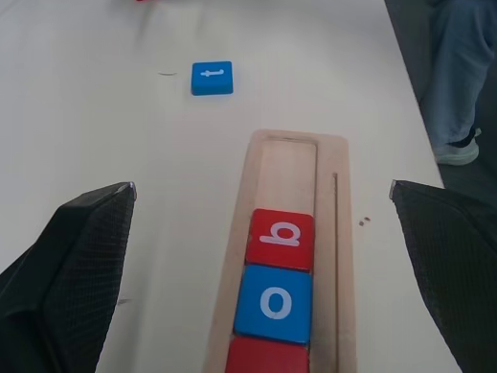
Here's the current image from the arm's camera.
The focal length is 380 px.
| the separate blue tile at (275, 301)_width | 0.031 meters |
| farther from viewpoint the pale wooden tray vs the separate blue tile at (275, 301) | the pale wooden tray |
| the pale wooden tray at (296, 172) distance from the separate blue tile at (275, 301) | 0.082 meters |
